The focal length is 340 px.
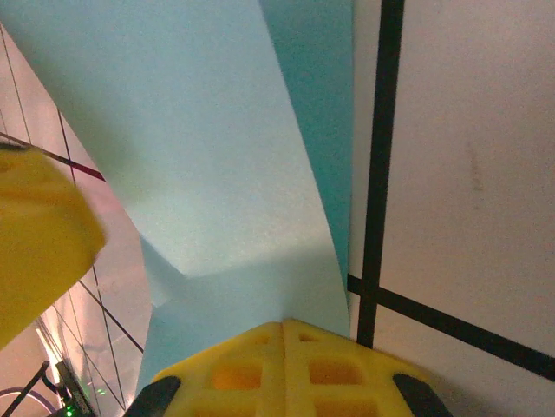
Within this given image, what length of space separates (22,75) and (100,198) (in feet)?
0.402

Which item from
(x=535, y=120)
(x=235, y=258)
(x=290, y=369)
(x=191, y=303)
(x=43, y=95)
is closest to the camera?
(x=535, y=120)

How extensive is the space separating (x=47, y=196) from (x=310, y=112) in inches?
2.38

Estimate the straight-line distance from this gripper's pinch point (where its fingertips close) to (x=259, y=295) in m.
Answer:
0.013

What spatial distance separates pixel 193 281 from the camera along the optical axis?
0.120 metres

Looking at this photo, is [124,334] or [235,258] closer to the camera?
[235,258]

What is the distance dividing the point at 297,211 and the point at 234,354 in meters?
0.033

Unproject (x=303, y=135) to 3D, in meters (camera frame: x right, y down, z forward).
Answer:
(0.005, -0.015, 0.068)

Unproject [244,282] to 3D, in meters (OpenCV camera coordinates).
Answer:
(-0.009, 0.020, 0.098)

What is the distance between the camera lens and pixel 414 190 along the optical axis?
0.189 feet

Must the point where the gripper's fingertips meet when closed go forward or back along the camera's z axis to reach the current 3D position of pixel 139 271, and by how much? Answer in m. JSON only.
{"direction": "forward", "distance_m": 0.072}

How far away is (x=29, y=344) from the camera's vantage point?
2.069 ft

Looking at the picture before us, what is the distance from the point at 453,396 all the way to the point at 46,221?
0.280 feet

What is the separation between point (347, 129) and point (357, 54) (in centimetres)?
1.3

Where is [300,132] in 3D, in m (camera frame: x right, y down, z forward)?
(0.005, -0.016, 0.068)

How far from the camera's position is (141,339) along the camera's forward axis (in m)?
0.192

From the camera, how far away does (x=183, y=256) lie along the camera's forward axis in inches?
4.68

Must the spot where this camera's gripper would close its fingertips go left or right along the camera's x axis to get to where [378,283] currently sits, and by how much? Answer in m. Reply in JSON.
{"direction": "right", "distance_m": 0.018}

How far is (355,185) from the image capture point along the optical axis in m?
0.066

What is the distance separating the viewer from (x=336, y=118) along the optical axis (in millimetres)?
63

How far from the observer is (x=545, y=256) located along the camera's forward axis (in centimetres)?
4.7

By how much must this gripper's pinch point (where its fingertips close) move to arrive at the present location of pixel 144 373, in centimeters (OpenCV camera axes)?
(-6.4, 4.0, 6.4)

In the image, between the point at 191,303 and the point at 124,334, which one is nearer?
the point at 191,303

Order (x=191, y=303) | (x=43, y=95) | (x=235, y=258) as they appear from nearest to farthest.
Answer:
1. (x=235, y=258)
2. (x=191, y=303)
3. (x=43, y=95)

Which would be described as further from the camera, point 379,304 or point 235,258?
point 235,258

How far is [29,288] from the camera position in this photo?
68 mm

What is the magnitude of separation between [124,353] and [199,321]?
0.137 meters
